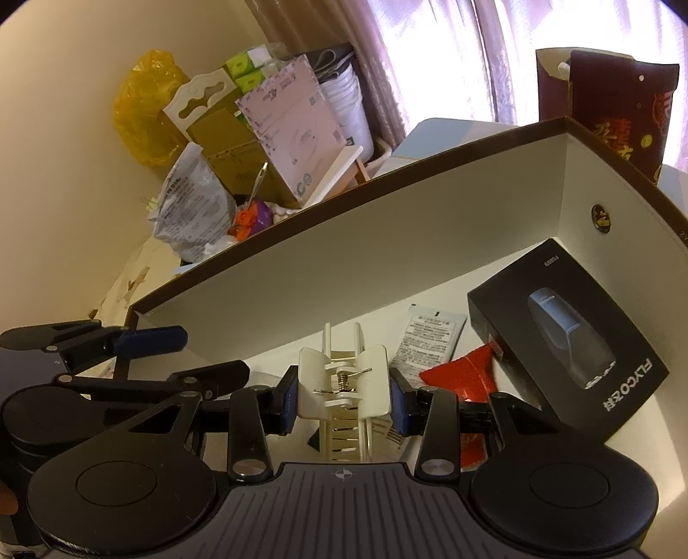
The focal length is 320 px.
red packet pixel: [465, 374]
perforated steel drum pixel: Not in this picture.
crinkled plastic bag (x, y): [194, 207]
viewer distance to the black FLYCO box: 14.4 centimeters.
